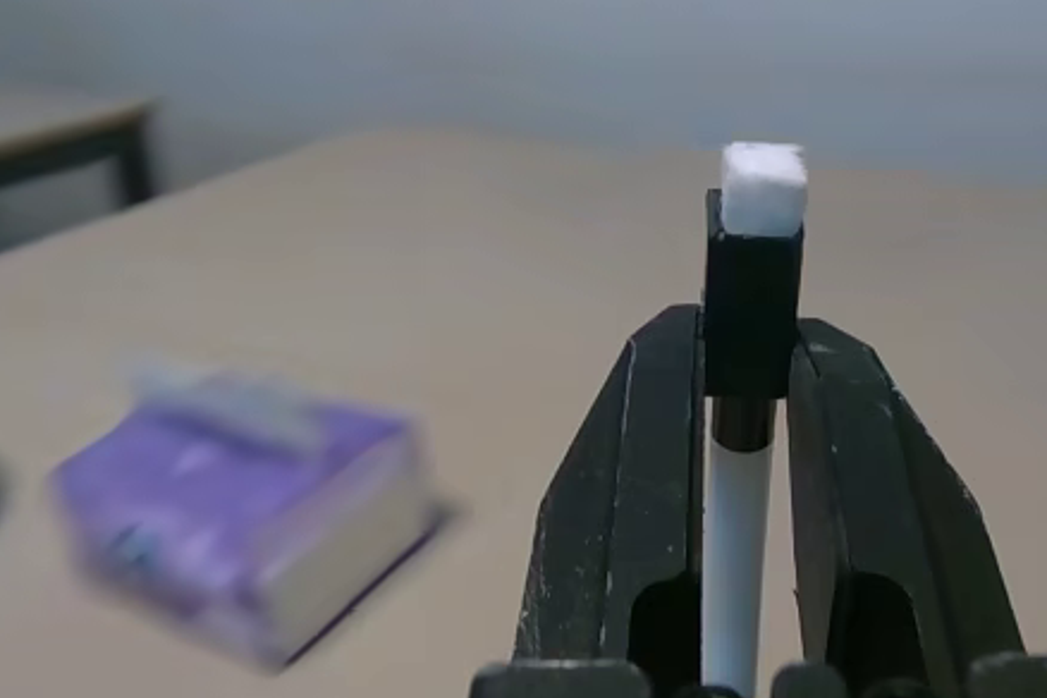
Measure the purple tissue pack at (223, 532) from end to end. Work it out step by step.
Real size ≈ 14.7 cm
Endpoints: (71, 535), (432, 529)
Size in the image = √((432 - 71)² + (535 - 529)²) = 361 px
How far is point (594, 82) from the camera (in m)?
1.591
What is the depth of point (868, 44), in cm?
140.4
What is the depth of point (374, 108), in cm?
178.7
